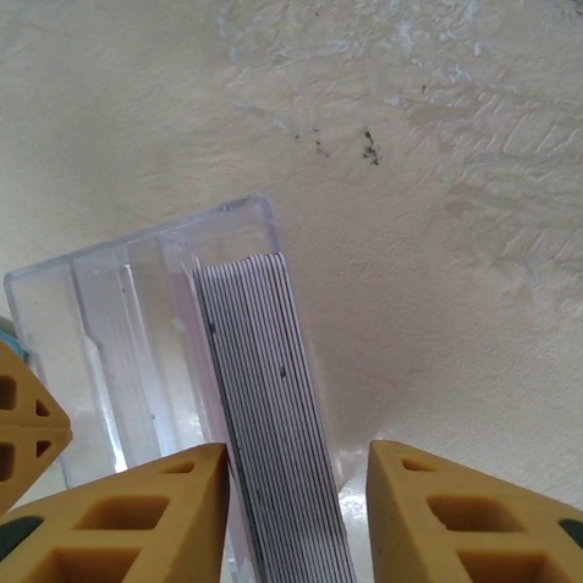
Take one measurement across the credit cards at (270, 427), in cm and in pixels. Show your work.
Real size ≈ 1.7 cm
Endpoints: (229, 436), (318, 418)
Size in pixels = √((318 - 229)² + (436 - 418)²) = 91 px
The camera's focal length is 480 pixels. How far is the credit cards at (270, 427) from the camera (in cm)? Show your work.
Distance from the camera = focal length × real size / size in pixels = 480 × 1.7 / 91 = 9.0 cm
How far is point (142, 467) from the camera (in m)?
0.080
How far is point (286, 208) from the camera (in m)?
0.169
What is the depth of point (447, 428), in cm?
16.1
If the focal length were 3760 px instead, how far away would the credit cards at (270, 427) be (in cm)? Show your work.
Distance from the camera = focal length × real size / size in pixels = 3760 × 1.7 / 91 = 70.2 cm
